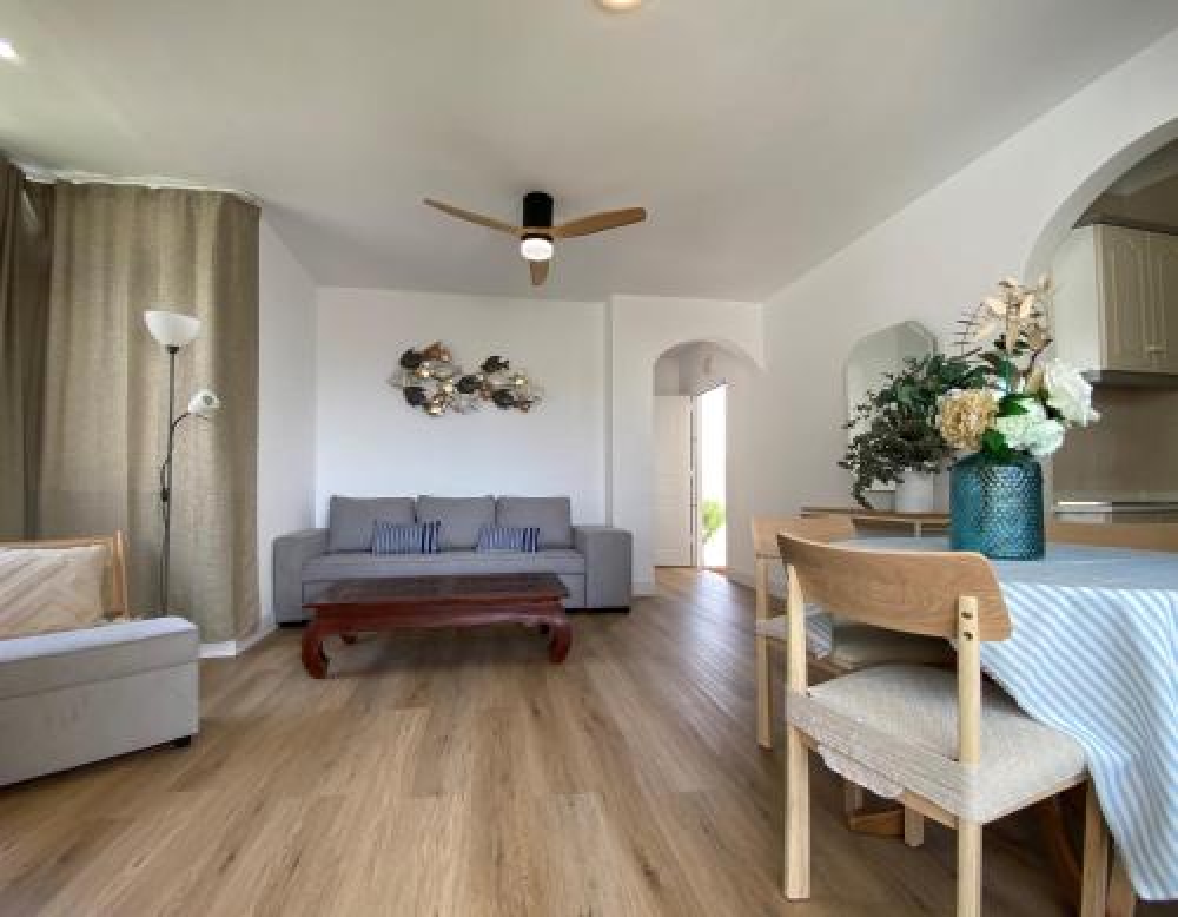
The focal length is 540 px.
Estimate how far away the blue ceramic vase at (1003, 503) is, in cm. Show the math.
Edge pixels: (997, 462), (997, 560)
Physical size ≈ 23.9 cm
Size in pixels = 560 - 462 = 98 px
Depth = focal length × physical size / size in pixels = 540 × 23.9 / 98 = 131.7 cm
